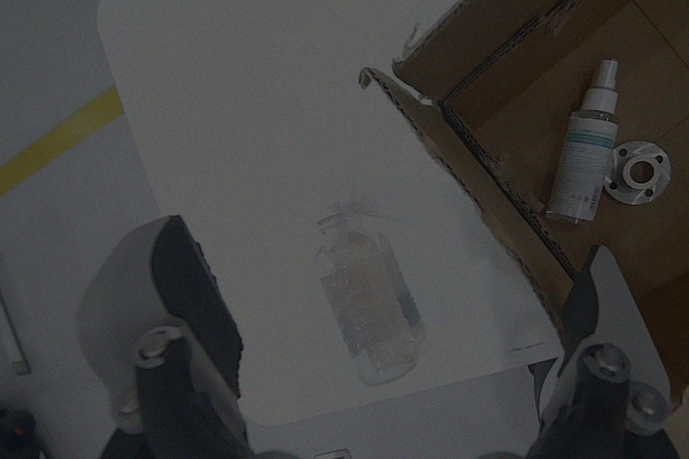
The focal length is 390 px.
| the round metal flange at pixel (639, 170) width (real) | 4.8 cm |
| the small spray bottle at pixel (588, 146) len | 14.1 cm |
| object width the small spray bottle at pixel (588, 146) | 3.9 cm |
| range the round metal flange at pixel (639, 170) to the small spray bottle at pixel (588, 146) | 6.0 cm |
